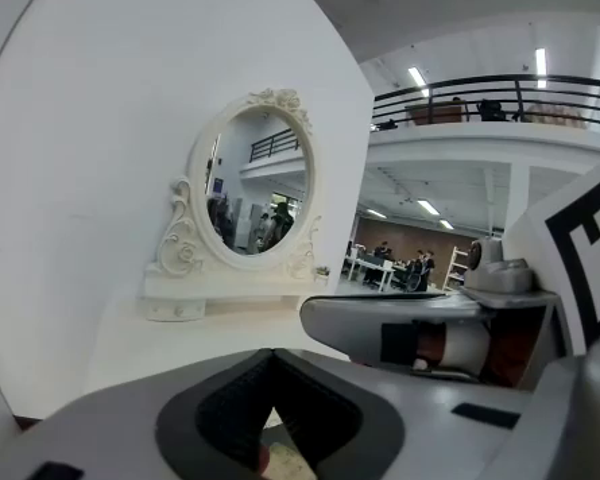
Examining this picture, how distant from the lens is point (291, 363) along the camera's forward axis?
83mm

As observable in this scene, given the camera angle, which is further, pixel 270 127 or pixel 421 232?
pixel 421 232

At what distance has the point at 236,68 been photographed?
0.582 meters

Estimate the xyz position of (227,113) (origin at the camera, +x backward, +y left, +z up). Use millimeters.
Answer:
(-584, 227, 420)

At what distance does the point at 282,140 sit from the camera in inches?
30.70

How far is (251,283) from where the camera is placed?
73.5 centimetres

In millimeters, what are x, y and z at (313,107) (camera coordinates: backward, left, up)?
(-821, -72, 585)

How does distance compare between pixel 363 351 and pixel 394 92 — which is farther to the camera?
pixel 394 92

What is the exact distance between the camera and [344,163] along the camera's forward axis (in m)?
1.028

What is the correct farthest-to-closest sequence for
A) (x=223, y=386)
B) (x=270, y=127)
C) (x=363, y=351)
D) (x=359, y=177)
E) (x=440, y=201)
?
(x=440, y=201) → (x=359, y=177) → (x=270, y=127) → (x=363, y=351) → (x=223, y=386)

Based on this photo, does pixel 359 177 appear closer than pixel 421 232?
Yes

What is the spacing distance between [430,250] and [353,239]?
2345mm

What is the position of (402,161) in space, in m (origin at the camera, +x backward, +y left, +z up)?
(-2.820, -1.523, 1.164)

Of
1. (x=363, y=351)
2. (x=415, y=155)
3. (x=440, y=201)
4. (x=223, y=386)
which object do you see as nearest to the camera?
(x=223, y=386)

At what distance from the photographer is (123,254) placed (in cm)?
48.4

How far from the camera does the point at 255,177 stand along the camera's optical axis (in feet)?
2.423

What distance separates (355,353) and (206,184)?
654 millimetres

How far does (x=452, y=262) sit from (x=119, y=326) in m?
7.148

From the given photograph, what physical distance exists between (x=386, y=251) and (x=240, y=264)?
19.039 ft

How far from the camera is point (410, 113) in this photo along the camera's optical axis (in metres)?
2.857

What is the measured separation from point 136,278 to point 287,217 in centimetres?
62.3

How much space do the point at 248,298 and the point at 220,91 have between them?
77.1cm

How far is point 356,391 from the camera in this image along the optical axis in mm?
62
